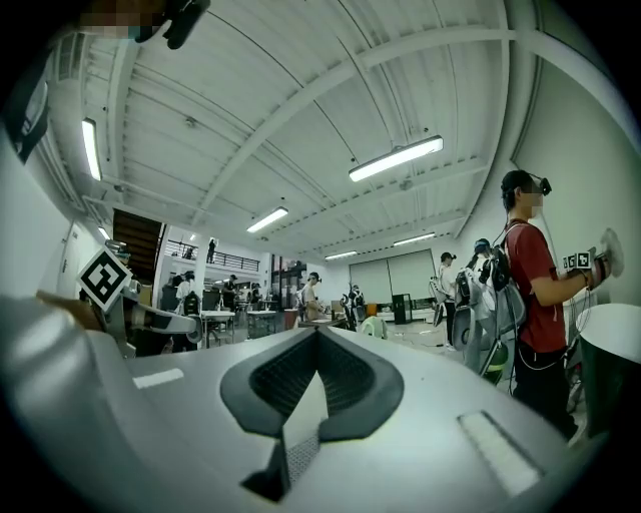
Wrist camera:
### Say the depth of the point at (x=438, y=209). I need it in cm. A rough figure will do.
304 cm

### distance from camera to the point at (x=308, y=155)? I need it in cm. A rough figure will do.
182 cm

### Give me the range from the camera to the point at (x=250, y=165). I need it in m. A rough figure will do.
1.89 m

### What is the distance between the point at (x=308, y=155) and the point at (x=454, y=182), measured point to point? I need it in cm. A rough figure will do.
267 cm

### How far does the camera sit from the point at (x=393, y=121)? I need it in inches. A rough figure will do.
51 in

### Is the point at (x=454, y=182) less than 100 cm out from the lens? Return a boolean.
false

